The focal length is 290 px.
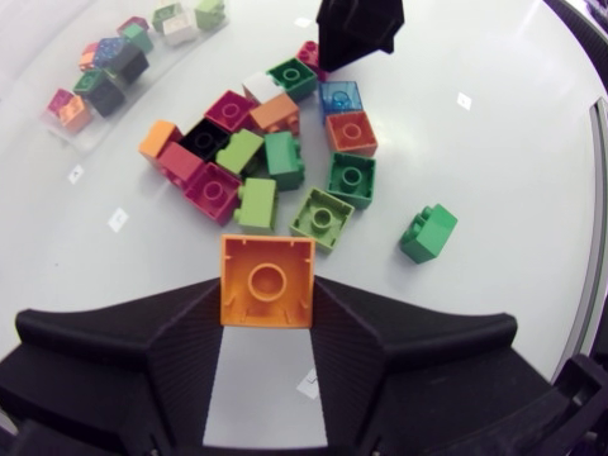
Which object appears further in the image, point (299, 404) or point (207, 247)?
point (207, 247)

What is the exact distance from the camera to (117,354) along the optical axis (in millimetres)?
37

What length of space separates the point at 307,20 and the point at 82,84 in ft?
0.81

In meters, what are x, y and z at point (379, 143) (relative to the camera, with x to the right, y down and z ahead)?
(0.063, -0.067, 0.222)

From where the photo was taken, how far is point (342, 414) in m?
0.06

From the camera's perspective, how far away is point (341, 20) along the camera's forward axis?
0.484ft

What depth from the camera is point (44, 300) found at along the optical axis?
0.18m

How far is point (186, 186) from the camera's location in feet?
0.61

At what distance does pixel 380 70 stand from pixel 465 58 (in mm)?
125

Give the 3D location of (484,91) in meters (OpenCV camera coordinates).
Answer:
(0.203, -0.140, 0.242)

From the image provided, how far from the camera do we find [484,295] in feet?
0.63

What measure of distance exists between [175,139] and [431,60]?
0.889ft

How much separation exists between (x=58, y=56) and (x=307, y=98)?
0.697ft

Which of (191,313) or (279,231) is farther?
(279,231)

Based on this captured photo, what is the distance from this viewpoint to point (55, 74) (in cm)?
13.1

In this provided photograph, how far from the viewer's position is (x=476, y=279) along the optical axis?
0.19m

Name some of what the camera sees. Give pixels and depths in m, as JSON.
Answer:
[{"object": "orange duplo brick", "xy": [267, 279], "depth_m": 0.102}, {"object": "green brick", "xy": [428, 233], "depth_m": 0.171}]

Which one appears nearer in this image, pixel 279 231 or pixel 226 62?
pixel 279 231
